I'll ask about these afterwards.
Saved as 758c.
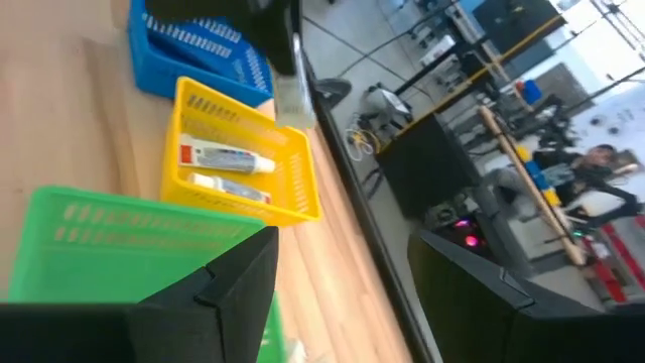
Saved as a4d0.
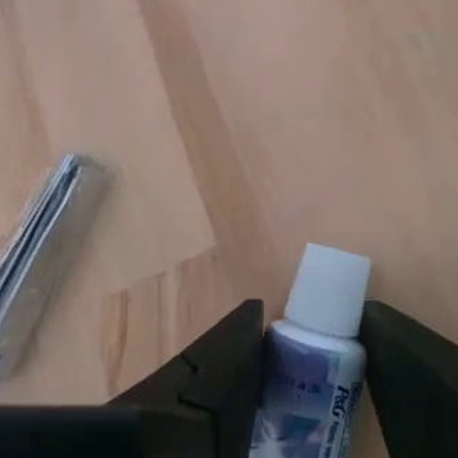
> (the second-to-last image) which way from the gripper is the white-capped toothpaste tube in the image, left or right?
left
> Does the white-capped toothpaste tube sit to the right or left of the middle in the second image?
right
